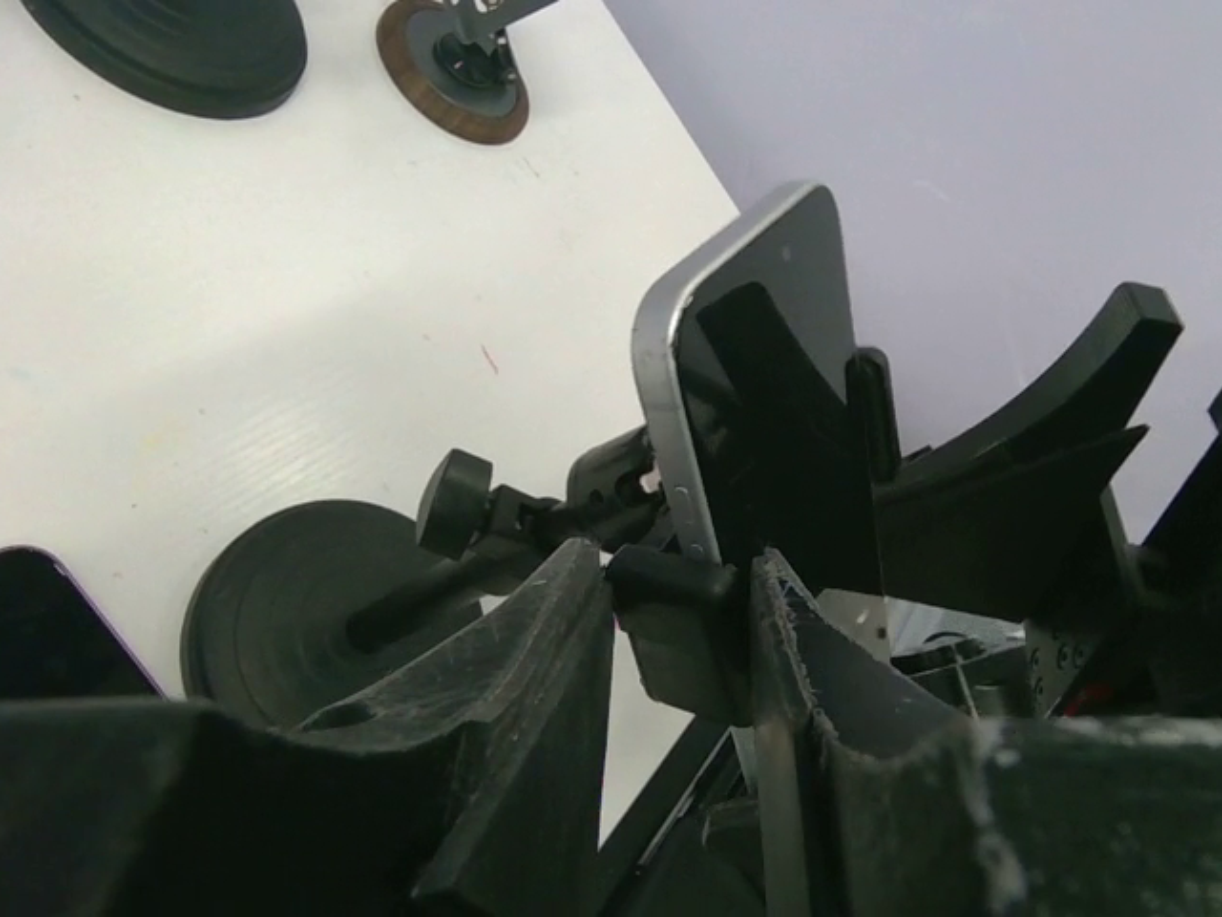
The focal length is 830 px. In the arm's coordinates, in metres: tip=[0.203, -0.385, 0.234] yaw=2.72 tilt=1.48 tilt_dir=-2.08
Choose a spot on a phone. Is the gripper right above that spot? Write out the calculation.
Phone: at (2, 635)
Where the gripper would land: (265, 760)
Gap right in the picture ≈ -0.086 m
Gap up in the picture ≈ 0.022 m
Picture right, in the arm's axes = (cos(yaw), sin(yaw)) = (cos(2.72), sin(2.72)) = (-0.912, 0.409)
Picture up, in the arm's axes = (-sin(yaw), cos(yaw)) = (-0.409, -0.912)
Move = gap right × picture right + gap up × picture up = -0.086 × (-0.912, 0.409) + 0.022 × (-0.409, -0.912) = (0.069, -0.055) m
Target = tip + move = (0.203, -0.385) + (0.069, -0.055) = (0.272, -0.440) m
Distance to move = √(0.069² + (-0.055)²) = 0.088 m
Lined up (within 0.02 m)? 0.088 ≥ 0.02, so no
